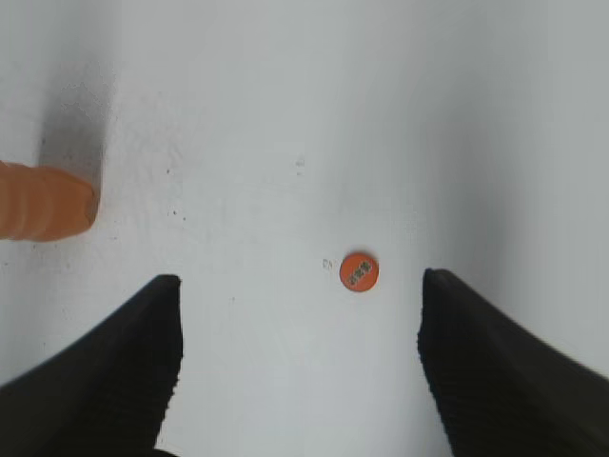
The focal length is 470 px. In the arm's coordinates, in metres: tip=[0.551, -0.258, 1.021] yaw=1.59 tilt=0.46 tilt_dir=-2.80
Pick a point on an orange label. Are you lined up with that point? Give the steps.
Orange label: pixel (360, 267)
Going straight down, the gripper lands at: (345, 247)
Offset right in the image ≈ 0.011 m
Offset up in the image ≈ -0.013 m
Image right, in the arm's axes = (cos(yaw), sin(yaw)) = (cos(1.59), sin(1.59)) = (-0.019, 1.000)
Image up, in the arm's axes = (-sin(yaw), cos(yaw)) = (-1.000, -0.019)
Move = offset right × image right + offset up × image up = 0.011 × (-0.019, 1.000) + (-0.013) × (-1.000, -0.019) = (0.013, 0.011) m
New position = tip + move = (0.551, -0.258) + (0.013, 0.011) = (0.564, -0.247) m
Distance to move = √(0.013² + 0.011²) = 0.017 m
Lined up (within 0.02 m)? 0.017 < 0.02, so yes
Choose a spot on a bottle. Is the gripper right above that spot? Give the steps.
Bottle: pixel (48, 205)
Going straight down, the gripper lands at: (345, 247)
Offset right in the image ≈ -0.207 m
Offset up in the image ≈ 0.034 m
Image right, in the arm's axes = (cos(yaw), sin(yaw)) = (cos(1.59), sin(1.59)) = (-0.019, 1.000)
Image up, in the arm's axes = (-sin(yaw), cos(yaw)) = (-1.000, -0.019)
Move = offset right × image right + offset up × image up = -0.207 × (-0.019, 1.000) + 0.034 × (-1.000, -0.019) = (-0.030, -0.208) m
New position = tip + move = (0.551, -0.258) + (-0.030, -0.208) = (0.521, -0.466) m
Distance to move = √((-0.030)² + (-0.208)²) = 0.210 m
Lined up (within 0.02 m)? 0.210 ≥ 0.02, so no
